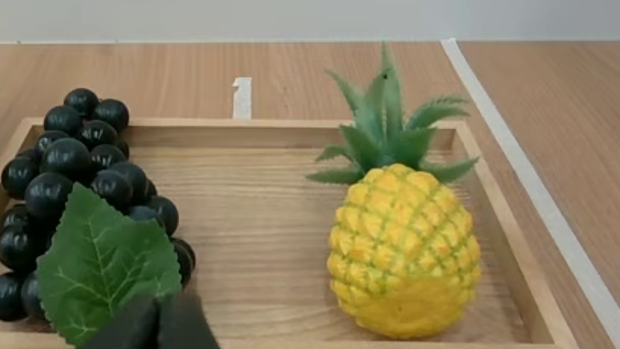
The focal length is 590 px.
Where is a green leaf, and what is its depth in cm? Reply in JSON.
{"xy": [108, 258], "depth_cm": 22.3}
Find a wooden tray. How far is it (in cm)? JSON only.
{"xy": [255, 222], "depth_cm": 29.9}
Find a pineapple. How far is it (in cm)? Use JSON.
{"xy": [403, 258], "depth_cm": 20.7}
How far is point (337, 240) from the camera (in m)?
0.232
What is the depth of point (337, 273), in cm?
22.9
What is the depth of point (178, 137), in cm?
34.6
